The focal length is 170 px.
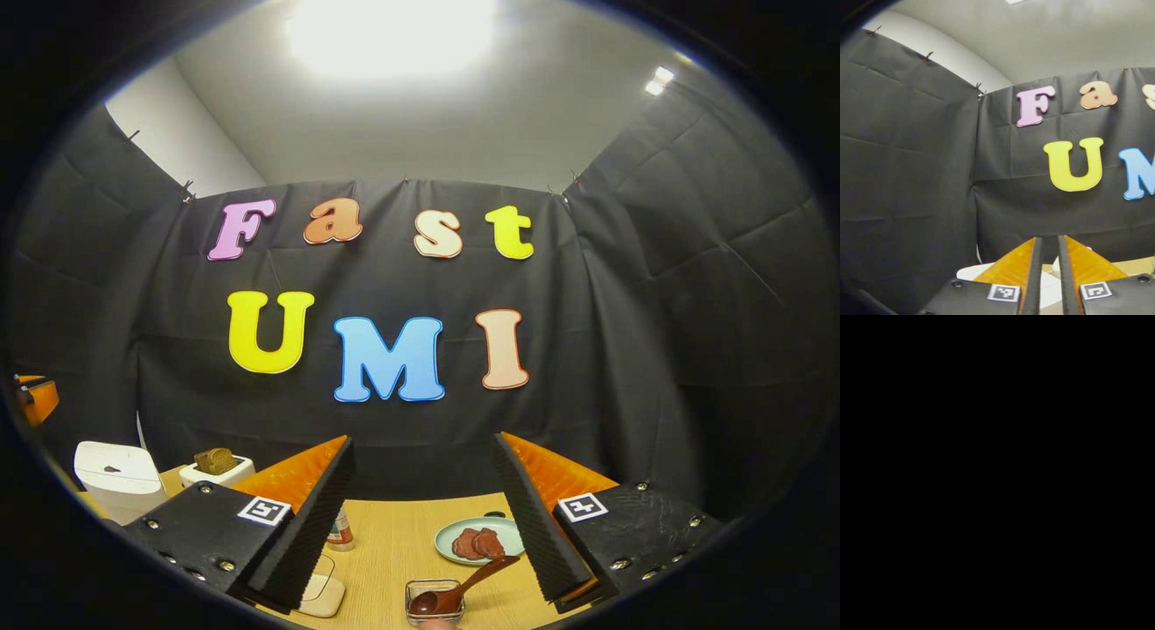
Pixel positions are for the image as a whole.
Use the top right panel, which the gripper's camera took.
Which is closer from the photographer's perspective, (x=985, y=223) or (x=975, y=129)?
(x=985, y=223)

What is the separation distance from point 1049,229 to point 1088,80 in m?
1.131

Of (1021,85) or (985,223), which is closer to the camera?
(985,223)

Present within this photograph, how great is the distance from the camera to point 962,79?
1380 mm

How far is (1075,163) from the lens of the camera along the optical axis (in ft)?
2.842

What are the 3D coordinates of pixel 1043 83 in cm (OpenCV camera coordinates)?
(31.3, -64.9, 115.8)

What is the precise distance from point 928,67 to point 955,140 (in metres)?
0.697

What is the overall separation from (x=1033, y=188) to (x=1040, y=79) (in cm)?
94.1

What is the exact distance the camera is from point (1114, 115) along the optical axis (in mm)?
783

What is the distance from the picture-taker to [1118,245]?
603 millimetres

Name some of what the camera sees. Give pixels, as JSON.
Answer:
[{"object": "white rice cooker", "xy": [1044, 294]}]

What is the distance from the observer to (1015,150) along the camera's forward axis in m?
1.123

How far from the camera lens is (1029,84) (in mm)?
1237

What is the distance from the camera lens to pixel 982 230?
1109mm

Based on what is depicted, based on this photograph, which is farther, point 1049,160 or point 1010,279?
point 1049,160

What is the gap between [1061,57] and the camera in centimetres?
226.4

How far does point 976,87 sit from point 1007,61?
187.2 cm

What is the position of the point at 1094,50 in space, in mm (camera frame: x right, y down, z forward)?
(1294, -1912, 1794)
